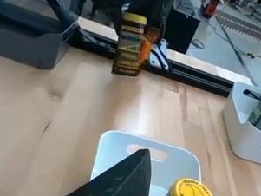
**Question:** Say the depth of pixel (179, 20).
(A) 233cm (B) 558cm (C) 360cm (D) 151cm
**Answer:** A

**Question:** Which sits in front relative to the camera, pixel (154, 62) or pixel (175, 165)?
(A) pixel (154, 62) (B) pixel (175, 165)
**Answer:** B

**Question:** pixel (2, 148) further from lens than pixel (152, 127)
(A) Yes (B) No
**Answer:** B

